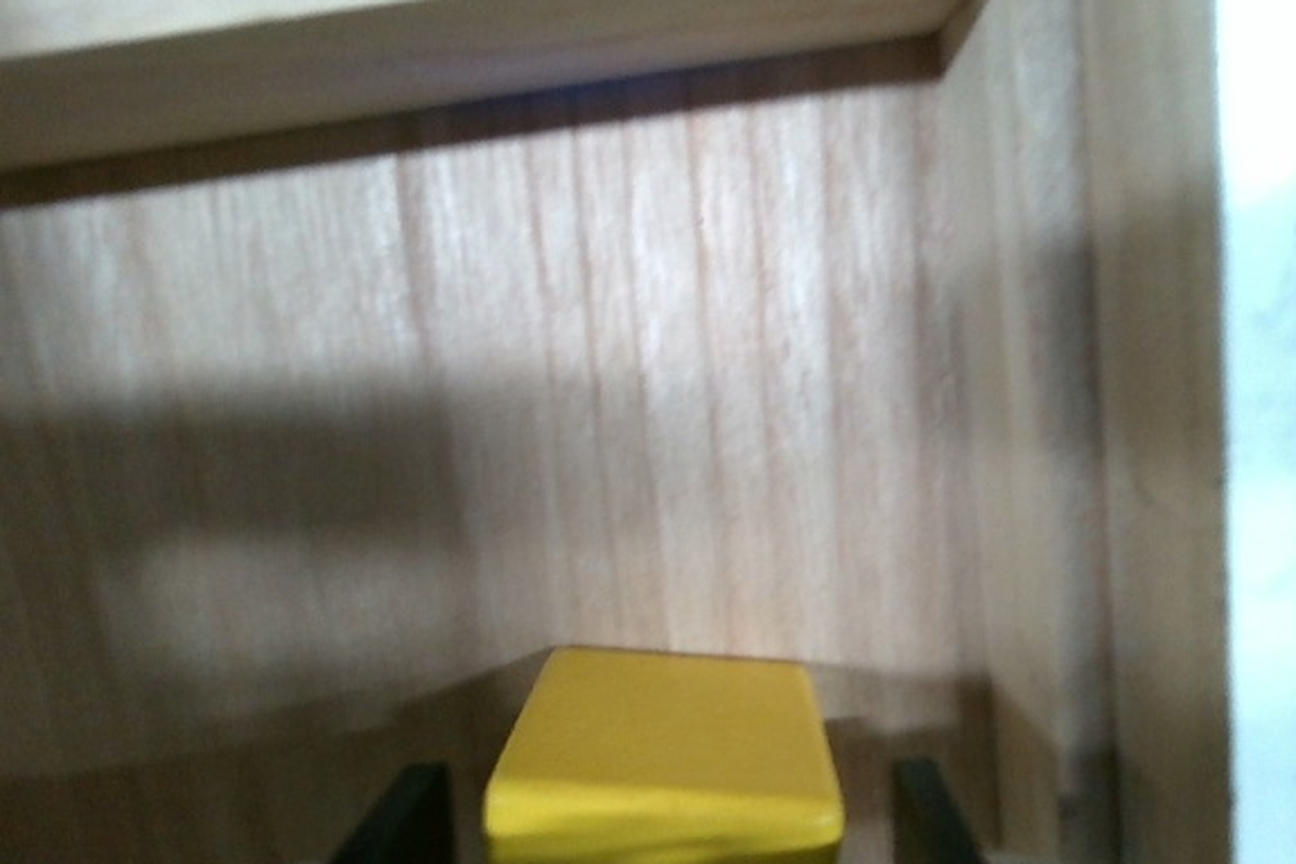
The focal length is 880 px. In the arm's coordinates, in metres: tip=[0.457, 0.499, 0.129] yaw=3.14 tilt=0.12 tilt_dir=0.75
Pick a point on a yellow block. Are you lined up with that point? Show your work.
Yellow block: at (660, 838)
Where the gripper would land: (670, 785)
Gap right in the picture: about 0.005 m
Gap up in the picture: about 0.019 m, ignoring height (the point only appears below the landing spot because of the viewpoint)
Picture right, in the arm's axes = (cos(yaw), sin(yaw)) = (cos(3.14), sin(3.14)) = (-1.000, 0.002)
Picture up, in the arm's axes = (-sin(yaw), cos(yaw)) = (-0.002, -1.000)
Move = gap right * picture right + gap up * picture up = 0.005 * (-1.000, 0.002) + 0.019 * (-0.002, -1.000) = (-0.005, -0.019) m
Target = tip + move = (0.457, 0.499) + (-0.005, -0.019) = (0.452, 0.480) m
Distance to move = sqrt((-0.005)^2 + (-0.019)^2) = 0.01965 m
Lined up (within 0.02 m)? 0.01965 < 0.02, so yes
